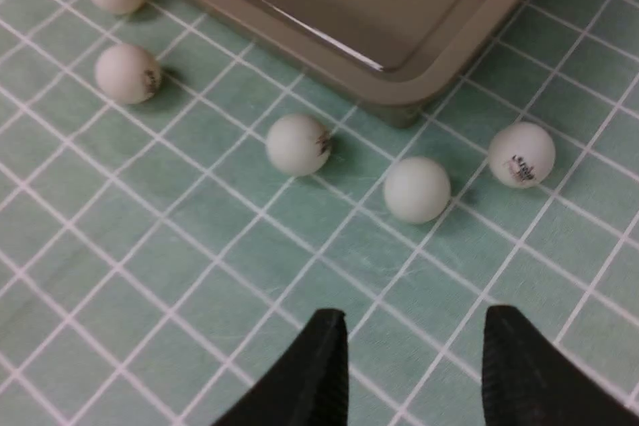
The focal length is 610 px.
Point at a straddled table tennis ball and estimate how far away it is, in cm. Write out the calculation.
Pixel: (297, 136)
Opposite edges: (266, 145), (330, 145)
Span in pixels = 330 − 266 = 64 px
Actual span ≈ 3.3 cm
Distance = focal length × actual span / span in pixels = 610 × 3.3 / 64 = 31.5 cm
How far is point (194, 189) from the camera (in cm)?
32.9
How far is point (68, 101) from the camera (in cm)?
35.3
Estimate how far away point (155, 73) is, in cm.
34.9
